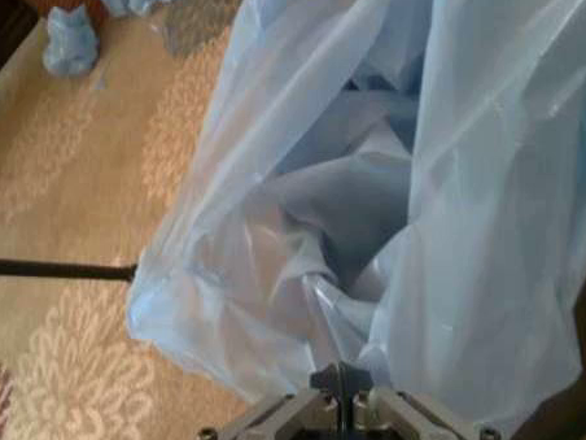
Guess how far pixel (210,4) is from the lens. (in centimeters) roughly 103.9 cm
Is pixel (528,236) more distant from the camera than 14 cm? yes
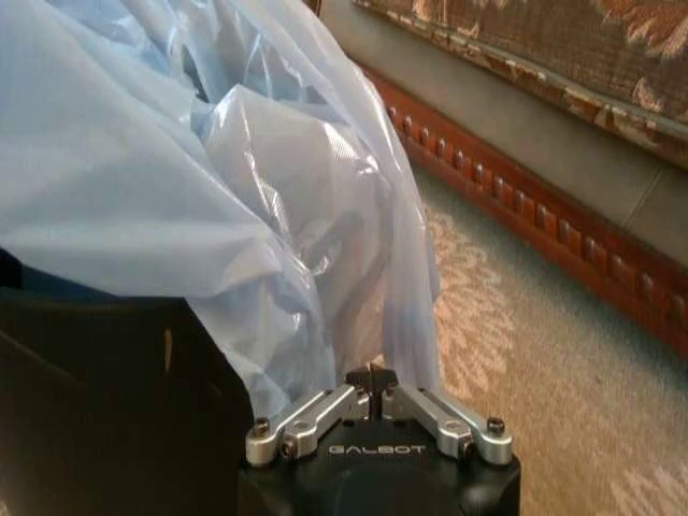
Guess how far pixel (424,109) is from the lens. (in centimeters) roughly 67.1 cm
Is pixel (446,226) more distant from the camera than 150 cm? no
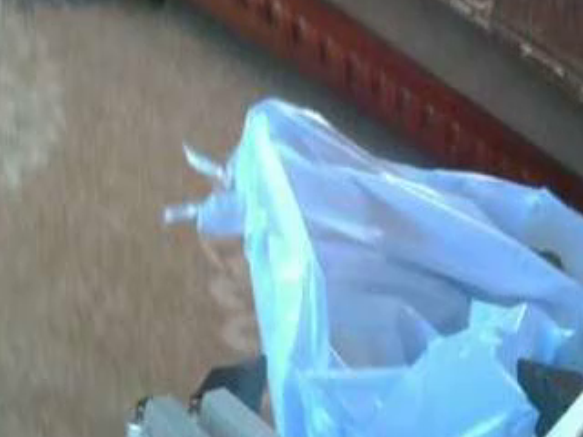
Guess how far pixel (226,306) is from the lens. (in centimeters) roughly 65.3 cm
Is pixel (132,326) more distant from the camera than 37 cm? yes
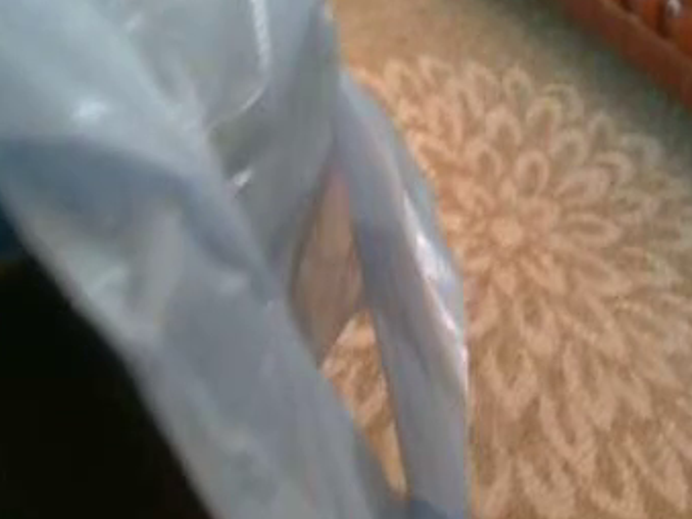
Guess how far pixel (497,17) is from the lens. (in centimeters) roughly 80.5 cm
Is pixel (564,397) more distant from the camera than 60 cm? no
